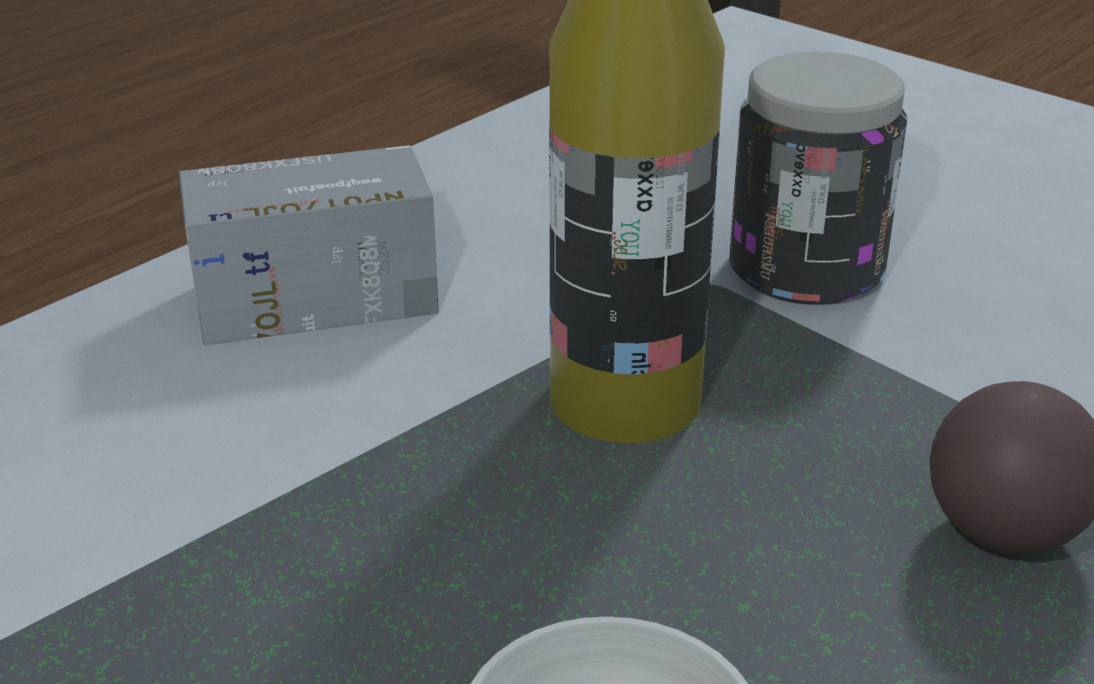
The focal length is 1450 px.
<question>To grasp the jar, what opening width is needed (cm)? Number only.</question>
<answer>8.6</answer>
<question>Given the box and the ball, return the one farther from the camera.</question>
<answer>box</answer>
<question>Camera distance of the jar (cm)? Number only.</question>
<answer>75.5</answer>
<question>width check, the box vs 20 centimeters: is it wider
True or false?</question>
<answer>false</answer>
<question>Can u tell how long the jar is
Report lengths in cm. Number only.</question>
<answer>13.9</answer>
